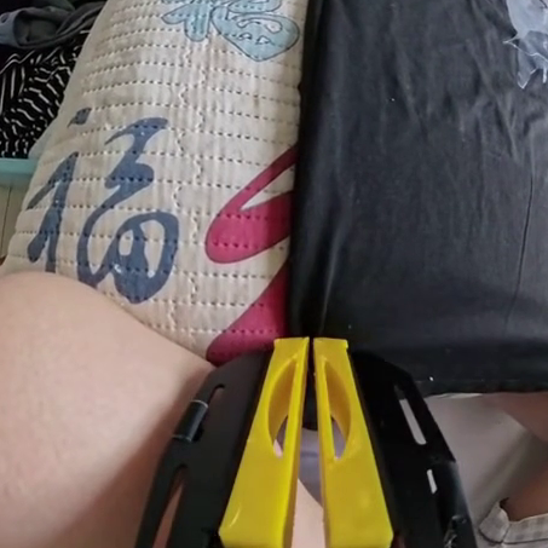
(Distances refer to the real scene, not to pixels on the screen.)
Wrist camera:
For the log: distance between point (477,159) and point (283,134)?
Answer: 5.2 in
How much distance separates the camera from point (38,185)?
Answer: 6.8 in
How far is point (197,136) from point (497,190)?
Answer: 7.7 in
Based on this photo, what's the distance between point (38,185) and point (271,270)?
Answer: 5.8 in
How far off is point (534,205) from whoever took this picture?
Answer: 8.4 in
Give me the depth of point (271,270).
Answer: 6.6 in
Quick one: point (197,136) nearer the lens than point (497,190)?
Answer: Yep
